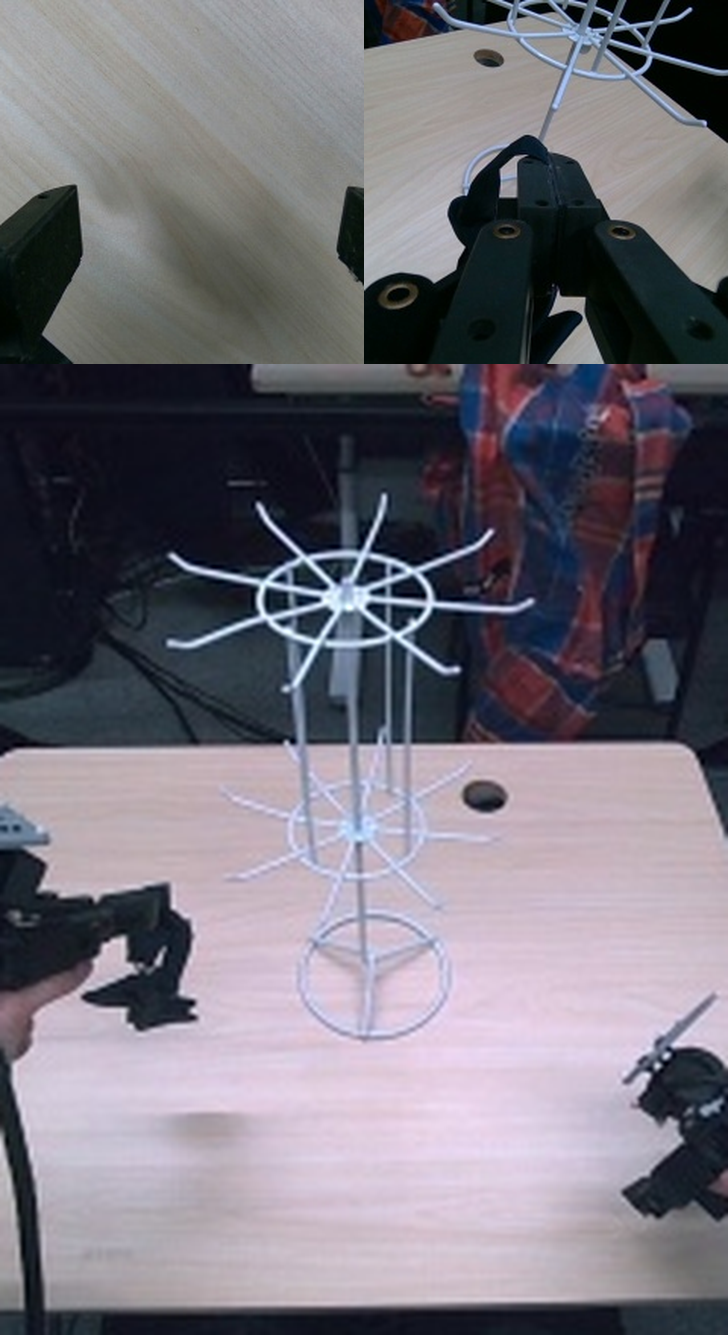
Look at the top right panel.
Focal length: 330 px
Query: Is the point at (394, 44) set back farther from the camera than the point at (672, 284)? Return JSON.
Result: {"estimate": true}
Query: Is the point at (512, 184) set back farther from the camera than the point at (634, 170)? Return JSON.
Result: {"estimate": false}
Query: Please tell me the depth of the point at (577, 149) as seen from the camera. In cm, please. Return JSON.
Result: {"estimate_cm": 46.2}
Query: is the camera less than 100 centimetres away from the point at (622, 161)
Return JSON.
Result: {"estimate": true}
Query: i need the depth for the point at (608, 146)
In cm, please. Return JSON.
Result: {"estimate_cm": 48.6}
